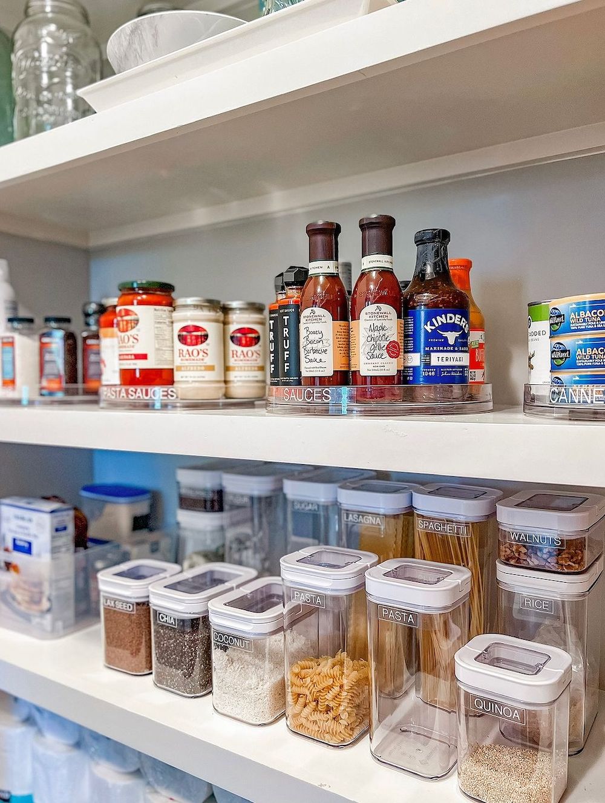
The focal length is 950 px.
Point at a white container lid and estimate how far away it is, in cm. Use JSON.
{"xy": [513, 668], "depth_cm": 83.4}
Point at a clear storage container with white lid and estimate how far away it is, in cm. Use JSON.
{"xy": [415, 661], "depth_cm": 91.1}
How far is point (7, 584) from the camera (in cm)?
124.6
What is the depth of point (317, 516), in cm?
113.1
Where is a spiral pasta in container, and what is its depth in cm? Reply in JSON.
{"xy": [326, 643], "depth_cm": 96.1}
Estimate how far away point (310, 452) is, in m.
0.885
